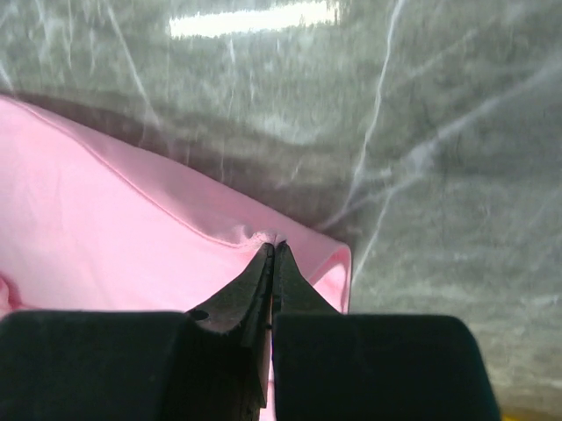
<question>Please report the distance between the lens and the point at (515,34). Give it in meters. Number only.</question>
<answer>0.132</answer>
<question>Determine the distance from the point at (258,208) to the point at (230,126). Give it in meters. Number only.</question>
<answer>0.050</answer>
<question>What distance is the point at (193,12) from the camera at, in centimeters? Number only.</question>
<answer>16.8</answer>
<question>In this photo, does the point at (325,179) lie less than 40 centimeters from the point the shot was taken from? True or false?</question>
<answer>true</answer>
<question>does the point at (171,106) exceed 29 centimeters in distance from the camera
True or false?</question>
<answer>false</answer>
